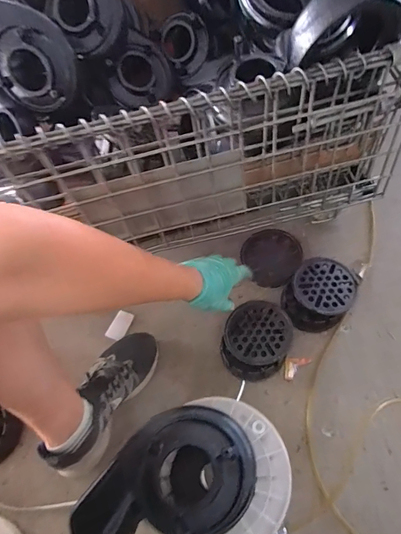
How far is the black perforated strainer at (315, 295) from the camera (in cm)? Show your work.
Edges: (342, 264), (295, 327)
True size ≈ 16.6 cm
Apparent size = √((342 − 295)² + (327 − 264)²) = 79 px
Focal length ≈ 350 px
Depth = focal length × true size ÷ apparent size = 350 × 16.6 ÷ 79 = 73.5 cm
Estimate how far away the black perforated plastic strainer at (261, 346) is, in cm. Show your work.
Edges: (256, 300), (256, 382)
True size ≈ 16.8 cm
Apparent size = 382 − 300 = 82 px
Depth = focal length × true size ÷ apparent size = 350 × 16.8 ÷ 82 = 71.7 cm
